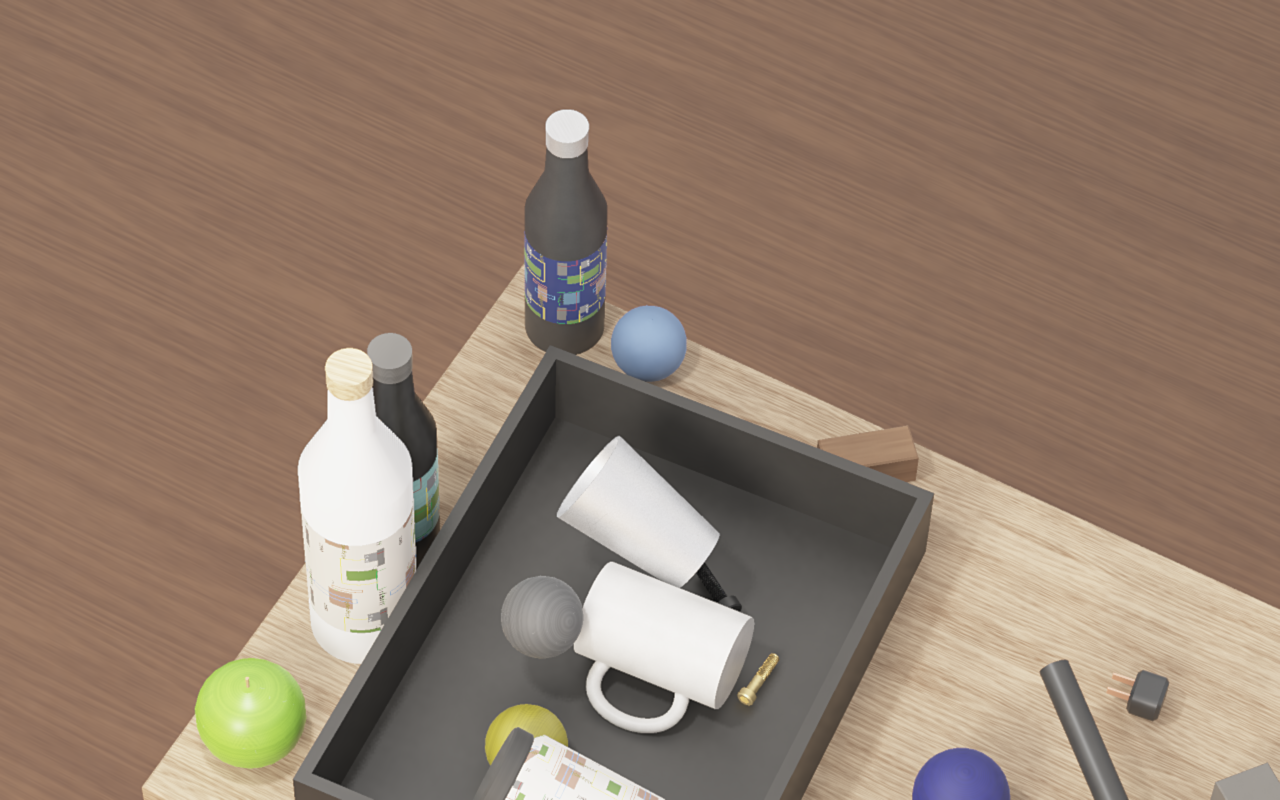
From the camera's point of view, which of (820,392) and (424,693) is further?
(820,392)

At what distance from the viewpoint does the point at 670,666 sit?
2.703m

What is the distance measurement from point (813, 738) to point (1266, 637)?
359 millimetres

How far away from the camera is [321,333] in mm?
4102

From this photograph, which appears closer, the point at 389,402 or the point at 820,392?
the point at 389,402

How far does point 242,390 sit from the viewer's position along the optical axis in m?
4.056

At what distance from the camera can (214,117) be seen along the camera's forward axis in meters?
4.269

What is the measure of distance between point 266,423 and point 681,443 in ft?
4.120

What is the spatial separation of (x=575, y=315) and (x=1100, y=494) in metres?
1.240

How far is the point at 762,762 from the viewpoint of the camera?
2.724m

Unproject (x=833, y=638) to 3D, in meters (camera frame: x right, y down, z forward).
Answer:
(0.137, 0.169, 2.785)

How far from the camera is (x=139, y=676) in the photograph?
12.637 feet

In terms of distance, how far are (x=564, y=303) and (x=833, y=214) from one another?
4.481 ft

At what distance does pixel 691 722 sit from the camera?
8.996ft

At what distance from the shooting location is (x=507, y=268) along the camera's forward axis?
163.67 inches

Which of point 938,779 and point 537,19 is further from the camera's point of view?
point 537,19

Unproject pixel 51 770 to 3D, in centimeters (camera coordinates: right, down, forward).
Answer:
(-56.6, 35.7, 378.7)
